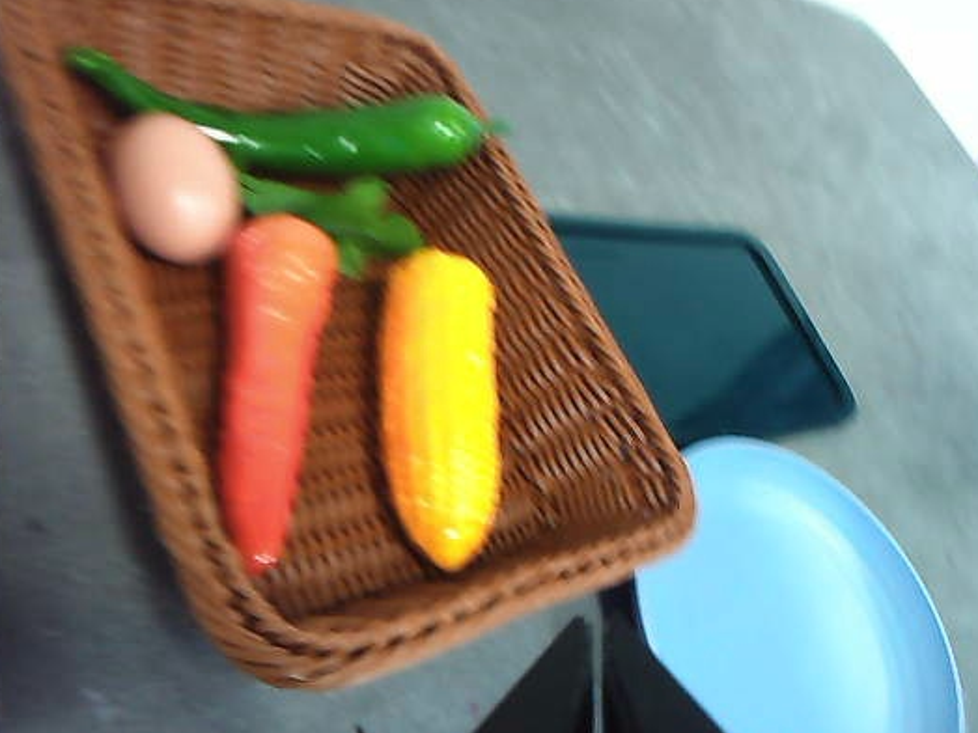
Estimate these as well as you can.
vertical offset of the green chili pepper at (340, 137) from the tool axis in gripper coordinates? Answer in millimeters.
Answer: Shift 63 millimeters up.
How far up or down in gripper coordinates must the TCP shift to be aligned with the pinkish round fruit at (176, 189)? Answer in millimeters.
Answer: It's 46 millimeters up.
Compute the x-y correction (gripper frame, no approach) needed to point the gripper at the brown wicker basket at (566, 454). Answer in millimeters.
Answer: Go 15 millimeters left and 67 millimeters down.
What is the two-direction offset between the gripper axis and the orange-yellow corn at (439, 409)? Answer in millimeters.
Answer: Move the gripper 60 millimeters left and 30 millimeters down.
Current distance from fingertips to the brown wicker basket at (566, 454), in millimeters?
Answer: 249 millimeters in a straight line.
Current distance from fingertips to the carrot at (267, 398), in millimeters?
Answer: 211 millimeters in a straight line.
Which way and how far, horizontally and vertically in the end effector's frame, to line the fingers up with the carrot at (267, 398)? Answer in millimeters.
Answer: To center the carrot at (267, 398) on the tool axis, the gripper moves 116 millimeters left and 20 millimeters down.
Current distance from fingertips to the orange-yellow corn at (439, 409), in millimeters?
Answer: 206 millimeters in a straight line.
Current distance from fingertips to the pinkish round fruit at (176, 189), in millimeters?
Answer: 273 millimeters in a straight line.
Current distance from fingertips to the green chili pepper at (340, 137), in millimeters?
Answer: 324 millimeters in a straight line.
